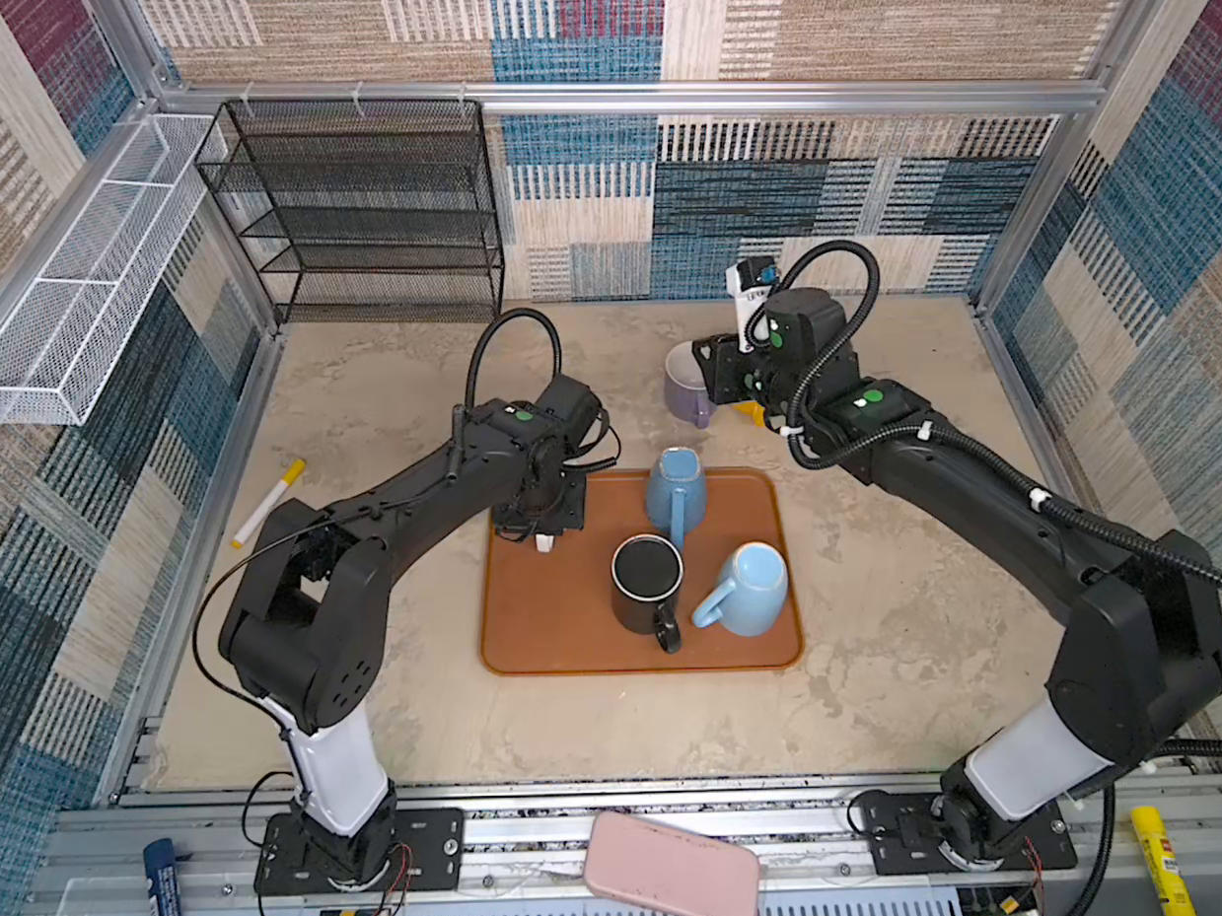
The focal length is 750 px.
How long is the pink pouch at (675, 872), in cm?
17.2
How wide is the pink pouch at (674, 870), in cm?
6.9
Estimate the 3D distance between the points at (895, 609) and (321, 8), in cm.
99.6
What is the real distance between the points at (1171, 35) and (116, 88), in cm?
123.9
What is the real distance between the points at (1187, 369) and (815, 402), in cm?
52.0
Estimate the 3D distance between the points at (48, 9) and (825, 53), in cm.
88.0
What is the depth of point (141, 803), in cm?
81.4
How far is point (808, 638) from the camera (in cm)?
88.5
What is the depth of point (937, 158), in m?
1.075
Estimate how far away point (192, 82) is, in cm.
94.8
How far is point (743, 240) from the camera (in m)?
1.189
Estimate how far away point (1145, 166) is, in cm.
90.2
